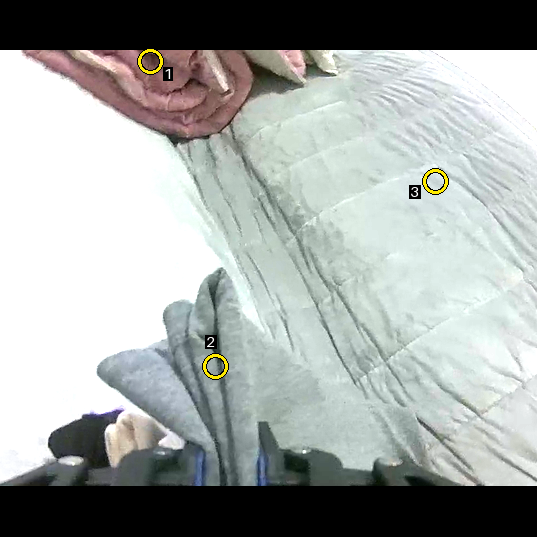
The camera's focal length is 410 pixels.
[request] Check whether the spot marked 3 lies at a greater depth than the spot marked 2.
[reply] Yes.
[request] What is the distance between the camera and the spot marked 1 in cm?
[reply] 76.3
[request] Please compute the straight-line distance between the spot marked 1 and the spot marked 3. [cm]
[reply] 60.3
